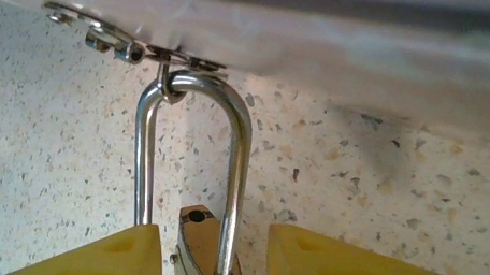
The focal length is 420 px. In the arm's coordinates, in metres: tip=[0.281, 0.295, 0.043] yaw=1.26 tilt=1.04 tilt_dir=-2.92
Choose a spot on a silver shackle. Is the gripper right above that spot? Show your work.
Silver shackle: pixel (233, 102)
Where the gripper would land: (242, 247)
Error right in the image ≈ 0.013 m, ignoring height (the point only appears left of the landing spot because of the viewpoint)
Error up in the image ≈ 0.028 m
Image right, in the arm's axes = (cos(yaw), sin(yaw)) = (cos(1.26), sin(1.26)) = (0.306, 0.952)
Image up, in the arm's axes = (-sin(yaw), cos(yaw)) = (-0.952, 0.306)
Move = error right · image right + error up · image up = 0.013 · (0.306, 0.952) + 0.028 · (-0.952, 0.306) = (-0.023, 0.021) m
Target = tip + move = (0.281, 0.295) + (-0.023, 0.021) = (0.258, 0.316) m
Length of the move = √((-0.023)² + 0.021²) = 0.031 m
Lined up (within 0.02 m)? 0.031 ≥ 0.02, so no
